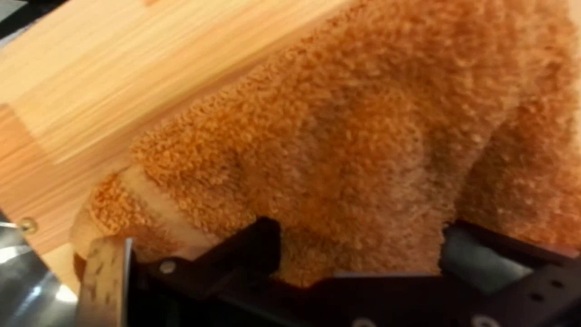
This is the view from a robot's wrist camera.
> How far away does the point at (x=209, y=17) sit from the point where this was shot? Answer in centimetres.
11.8 centimetres
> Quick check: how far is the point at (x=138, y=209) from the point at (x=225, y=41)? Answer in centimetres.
6.8 centimetres
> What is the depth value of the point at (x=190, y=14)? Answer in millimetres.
118 millimetres
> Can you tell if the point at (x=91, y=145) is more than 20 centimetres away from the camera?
no
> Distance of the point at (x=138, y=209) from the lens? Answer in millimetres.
118 millimetres
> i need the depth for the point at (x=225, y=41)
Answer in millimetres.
120 millimetres
